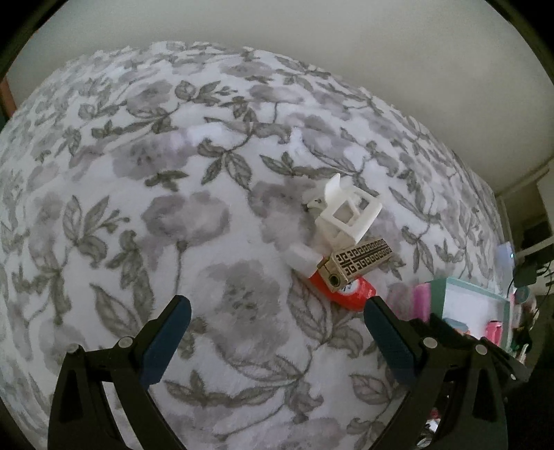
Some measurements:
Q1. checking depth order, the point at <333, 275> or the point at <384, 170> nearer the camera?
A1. The point at <333, 275>.

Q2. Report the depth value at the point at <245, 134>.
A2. 17.7 centimeters.

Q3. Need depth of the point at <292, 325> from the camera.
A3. 14.2 centimeters.

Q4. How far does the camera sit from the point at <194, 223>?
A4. 14.9 centimeters.

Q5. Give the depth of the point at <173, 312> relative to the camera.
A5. 8.7 centimeters.

